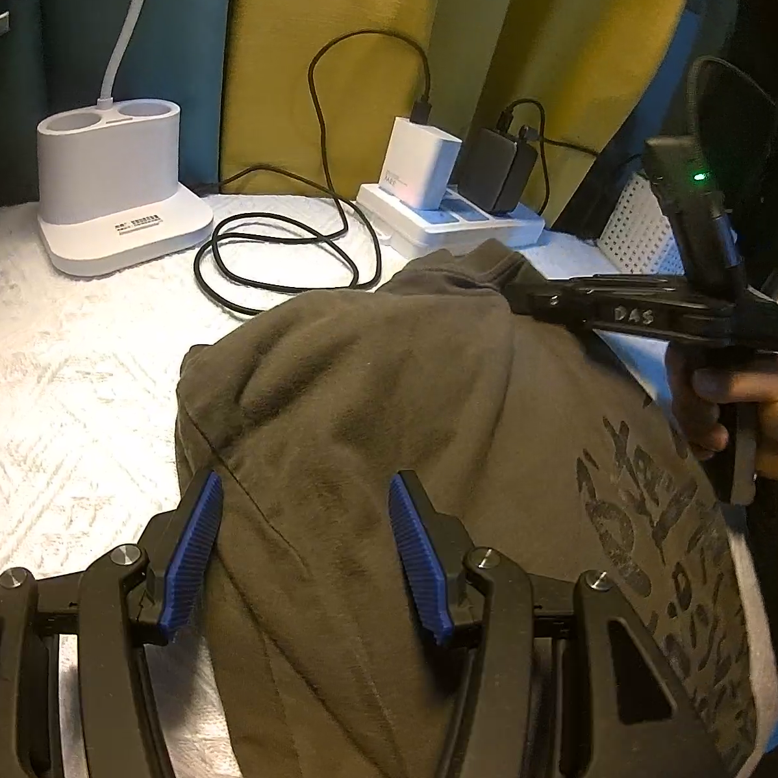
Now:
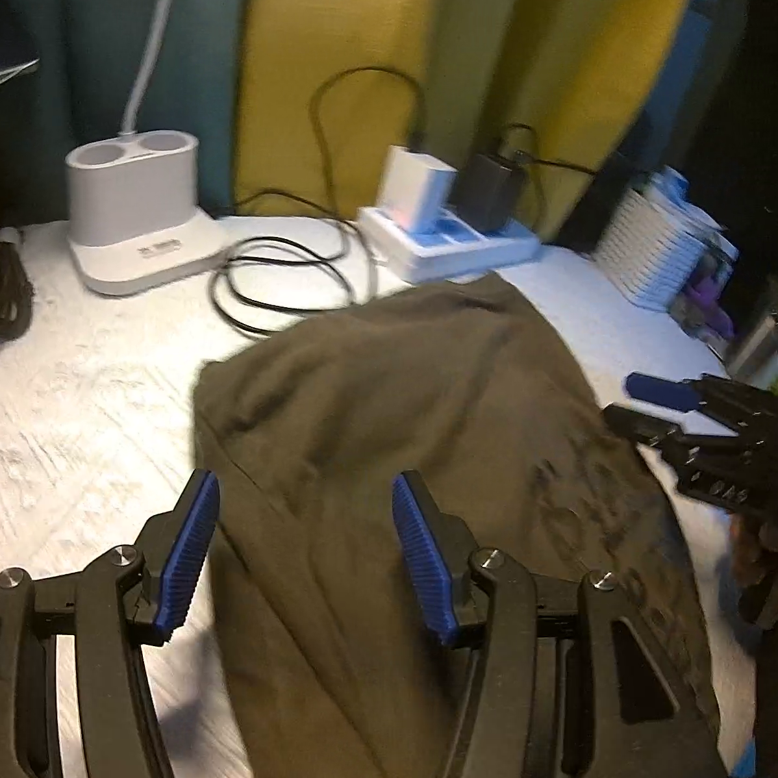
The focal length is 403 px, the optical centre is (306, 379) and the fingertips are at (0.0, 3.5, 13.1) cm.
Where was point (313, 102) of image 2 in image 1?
[310, 69]
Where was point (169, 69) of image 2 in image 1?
[153, 32]
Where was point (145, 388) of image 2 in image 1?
[116, 379]
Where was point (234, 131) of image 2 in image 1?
[223, 101]
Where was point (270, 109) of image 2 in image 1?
[262, 76]
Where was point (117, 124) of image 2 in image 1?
[95, 91]
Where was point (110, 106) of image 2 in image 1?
[88, 72]
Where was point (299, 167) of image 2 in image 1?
[292, 142]
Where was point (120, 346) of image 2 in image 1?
[88, 332]
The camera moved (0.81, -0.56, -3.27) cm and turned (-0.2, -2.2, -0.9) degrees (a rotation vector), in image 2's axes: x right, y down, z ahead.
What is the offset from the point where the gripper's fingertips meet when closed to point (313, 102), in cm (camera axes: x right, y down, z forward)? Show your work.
In image 1: (310, 69)
Lens distortion: too large to triangulate
Estimated depth ≈ 22.4 cm
Right of the camera ≈ 0.4 cm
Down from the camera ≈ -18.6 cm
Offset = (right, down, depth) − fingertips = (0.4, -18.6, 22.4) − (0.0, 3.5, 13.1) = (0.4, -22.1, 9.3) cm
Between the fingers? no
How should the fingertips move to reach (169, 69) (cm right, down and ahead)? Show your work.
In image 1: (153, 32)
Lens distortion: too large to triangulate
Estimated depth ≈ 18.4 cm
Right of the camera ≈ -8.5 cm
Down from the camera ≈ -19.3 cm
Offset = (right, down, depth) − fingertips = (-8.5, -19.3, 18.4) − (0.0, 3.5, 13.1) = (-8.5, -22.8, 5.3) cm
Between the fingers? no
